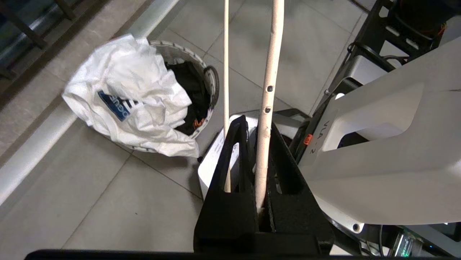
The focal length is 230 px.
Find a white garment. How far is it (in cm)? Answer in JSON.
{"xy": [124, 94], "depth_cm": 63.7}
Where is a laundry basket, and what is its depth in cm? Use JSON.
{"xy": [175, 53], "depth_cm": 82.1}
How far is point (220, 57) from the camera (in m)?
1.212
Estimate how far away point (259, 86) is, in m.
1.227
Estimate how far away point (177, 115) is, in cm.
75.2
